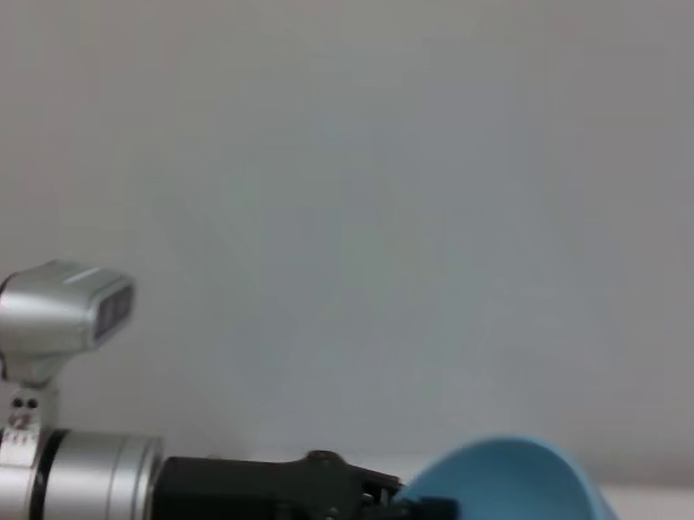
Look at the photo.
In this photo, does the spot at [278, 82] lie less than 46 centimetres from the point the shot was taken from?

No.

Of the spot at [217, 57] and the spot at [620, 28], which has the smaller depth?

spot at [620, 28]

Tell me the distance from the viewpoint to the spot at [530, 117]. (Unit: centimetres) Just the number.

53.4

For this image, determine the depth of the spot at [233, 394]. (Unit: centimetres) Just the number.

79.5

